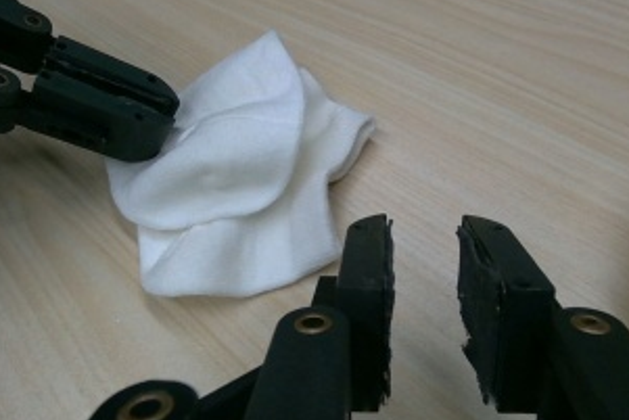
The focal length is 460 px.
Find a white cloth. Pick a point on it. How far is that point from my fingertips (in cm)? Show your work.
Where the fingertips would meet: pixel (419, 249), depth ≈ 11.2 cm
White cloth: pixel (226, 201), depth ≈ 15.3 cm
Forward = object depth - fingertip depth = 15.3 - 11.2 = 4.1 cm
Right of the fingertips ≈ -6.2 cm
Down from the fingertips ≈ -1.4 cm
Total distance = √(forward² + right² + down²) = √(4.1² + (-6.2)² + (-1.4)²) = 7.6 cm
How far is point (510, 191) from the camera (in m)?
0.157
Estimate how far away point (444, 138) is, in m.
0.172
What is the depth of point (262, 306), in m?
0.140
